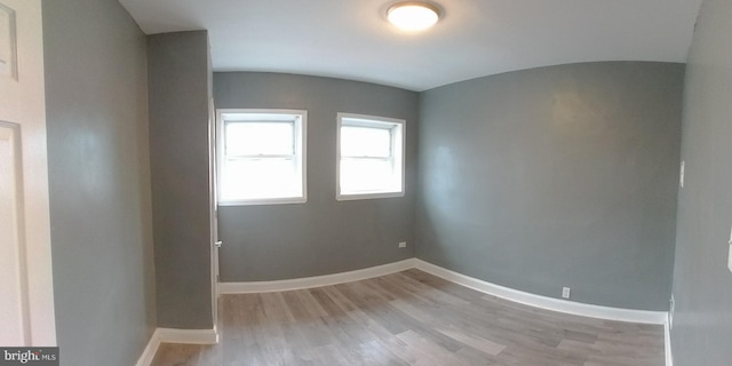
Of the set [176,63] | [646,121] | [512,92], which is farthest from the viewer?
[512,92]

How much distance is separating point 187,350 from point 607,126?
4.06m

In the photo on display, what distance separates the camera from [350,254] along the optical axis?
3703 millimetres

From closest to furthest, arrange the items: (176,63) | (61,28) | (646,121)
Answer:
(61,28) → (176,63) → (646,121)

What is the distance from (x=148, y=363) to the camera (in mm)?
2051

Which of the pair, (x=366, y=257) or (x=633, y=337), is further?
(x=366, y=257)

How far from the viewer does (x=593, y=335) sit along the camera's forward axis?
97.9 inches

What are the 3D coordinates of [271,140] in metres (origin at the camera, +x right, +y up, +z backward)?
(-1.11, 0.50, -3.44)

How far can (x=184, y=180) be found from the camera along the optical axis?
222 centimetres

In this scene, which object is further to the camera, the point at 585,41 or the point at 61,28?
the point at 585,41

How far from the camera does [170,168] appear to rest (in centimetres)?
220

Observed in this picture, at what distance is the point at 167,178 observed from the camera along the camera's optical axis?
2.21 m

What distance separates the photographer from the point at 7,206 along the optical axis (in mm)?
674

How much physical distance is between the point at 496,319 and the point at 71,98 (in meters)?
3.36

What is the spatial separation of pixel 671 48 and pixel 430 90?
7.51 feet

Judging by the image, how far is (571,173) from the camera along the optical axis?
9.48 feet

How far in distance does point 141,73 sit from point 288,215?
1.89m

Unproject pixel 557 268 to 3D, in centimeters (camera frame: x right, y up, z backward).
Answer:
(194, -86, -297)

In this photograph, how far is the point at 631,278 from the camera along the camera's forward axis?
270cm

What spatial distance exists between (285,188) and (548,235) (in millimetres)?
2919

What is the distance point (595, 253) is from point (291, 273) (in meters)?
3.15

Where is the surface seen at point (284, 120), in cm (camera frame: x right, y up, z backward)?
(-96, 73, -345)
